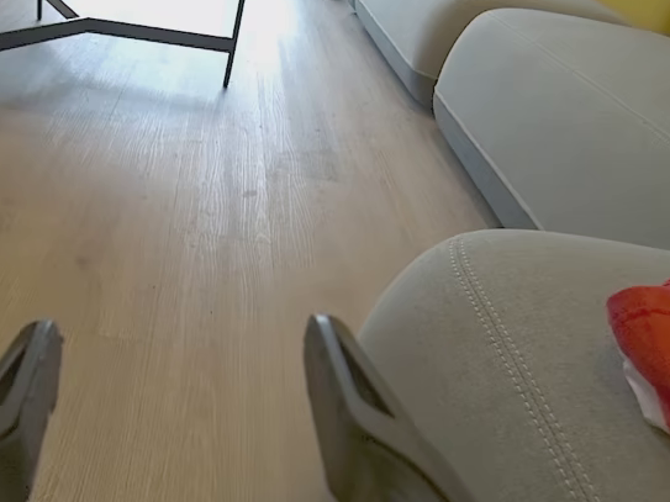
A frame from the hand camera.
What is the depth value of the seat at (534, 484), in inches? 13.2 inches, roughly.
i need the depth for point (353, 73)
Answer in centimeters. Point (353, 73) sits about 197.3 centimeters away.
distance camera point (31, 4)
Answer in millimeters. Roughly 1864 millimeters from the viewpoint.
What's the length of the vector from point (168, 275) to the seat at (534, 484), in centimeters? That's roughly 66.9 centimeters.
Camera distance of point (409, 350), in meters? Roughly 0.473 meters from the viewpoint.
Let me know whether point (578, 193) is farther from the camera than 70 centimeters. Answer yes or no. Yes
